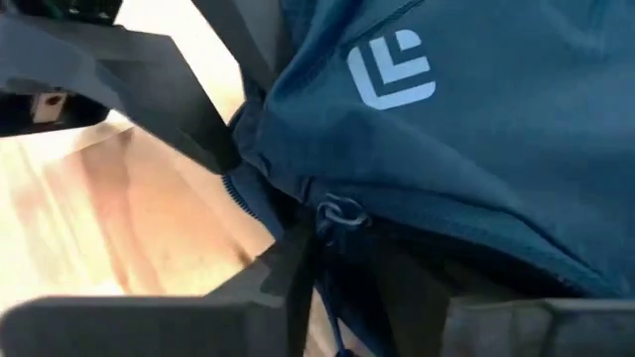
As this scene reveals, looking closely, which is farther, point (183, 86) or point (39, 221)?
point (39, 221)

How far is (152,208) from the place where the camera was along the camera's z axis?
141 mm

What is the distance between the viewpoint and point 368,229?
90 mm

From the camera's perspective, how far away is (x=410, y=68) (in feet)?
0.27

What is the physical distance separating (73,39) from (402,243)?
0.11 metres

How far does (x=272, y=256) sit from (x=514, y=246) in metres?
0.05

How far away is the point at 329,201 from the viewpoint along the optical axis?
0.09 metres

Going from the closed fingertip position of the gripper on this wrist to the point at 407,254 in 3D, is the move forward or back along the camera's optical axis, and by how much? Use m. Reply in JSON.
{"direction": "back", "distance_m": 0.032}

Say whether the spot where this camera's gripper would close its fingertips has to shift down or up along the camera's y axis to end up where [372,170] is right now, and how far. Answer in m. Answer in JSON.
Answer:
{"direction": "up", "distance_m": 0.021}

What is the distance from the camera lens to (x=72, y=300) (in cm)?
3.5

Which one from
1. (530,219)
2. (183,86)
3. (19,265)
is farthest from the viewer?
(19,265)

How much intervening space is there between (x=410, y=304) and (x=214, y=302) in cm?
5.4

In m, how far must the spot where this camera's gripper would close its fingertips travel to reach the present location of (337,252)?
0.01

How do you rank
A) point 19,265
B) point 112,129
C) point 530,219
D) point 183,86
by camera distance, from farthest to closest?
point 112,129 → point 19,265 → point 183,86 → point 530,219

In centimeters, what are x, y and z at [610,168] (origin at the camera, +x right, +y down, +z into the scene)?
(6.2, -0.2, 6.7)

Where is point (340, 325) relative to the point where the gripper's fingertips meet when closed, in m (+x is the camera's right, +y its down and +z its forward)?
(-0.002, 0.031, 0.000)

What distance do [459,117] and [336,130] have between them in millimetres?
30

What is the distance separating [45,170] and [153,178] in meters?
0.05

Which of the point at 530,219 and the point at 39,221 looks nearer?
the point at 530,219

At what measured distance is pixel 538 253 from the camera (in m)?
0.06

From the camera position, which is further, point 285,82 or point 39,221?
point 39,221

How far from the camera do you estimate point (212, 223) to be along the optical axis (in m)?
0.14

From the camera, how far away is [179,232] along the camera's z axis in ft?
0.44

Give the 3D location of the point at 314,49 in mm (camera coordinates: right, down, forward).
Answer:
(-1, -34, 85)

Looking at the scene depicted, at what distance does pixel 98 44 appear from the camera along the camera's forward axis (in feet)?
0.31

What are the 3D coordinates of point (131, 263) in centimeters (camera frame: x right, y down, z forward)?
(-7.3, 3.3, 12.5)
